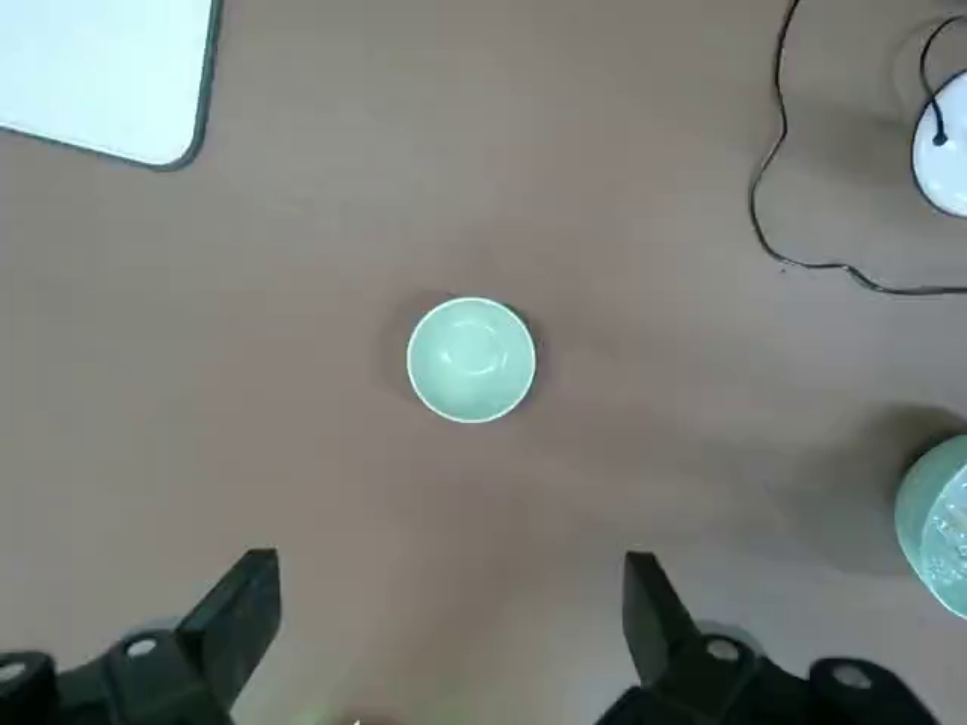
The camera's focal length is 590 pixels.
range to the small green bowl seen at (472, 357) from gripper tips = 44.9 centimetres
